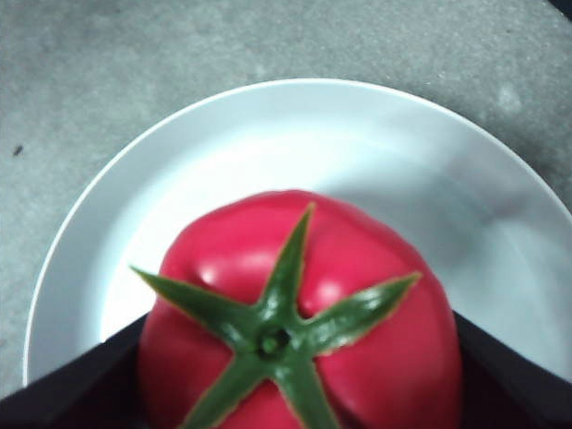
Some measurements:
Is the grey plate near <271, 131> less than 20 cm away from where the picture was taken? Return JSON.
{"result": true}

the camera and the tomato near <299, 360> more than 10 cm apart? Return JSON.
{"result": false}

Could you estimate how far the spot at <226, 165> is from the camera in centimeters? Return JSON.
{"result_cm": 15.1}

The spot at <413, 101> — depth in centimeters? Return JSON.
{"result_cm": 12.8}

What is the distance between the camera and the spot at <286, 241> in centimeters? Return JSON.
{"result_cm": 7.9}

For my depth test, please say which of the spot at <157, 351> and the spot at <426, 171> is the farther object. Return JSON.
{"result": "spot at <426, 171>"}

